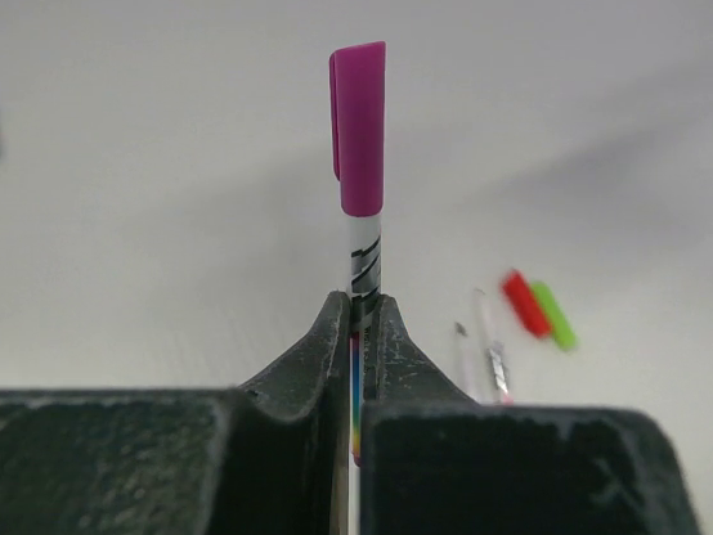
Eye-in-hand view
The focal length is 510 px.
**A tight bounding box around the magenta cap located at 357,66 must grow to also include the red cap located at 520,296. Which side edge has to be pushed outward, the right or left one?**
Right

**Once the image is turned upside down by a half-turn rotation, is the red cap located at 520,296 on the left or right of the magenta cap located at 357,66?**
Left

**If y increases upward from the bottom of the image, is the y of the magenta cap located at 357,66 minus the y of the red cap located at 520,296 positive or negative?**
Positive

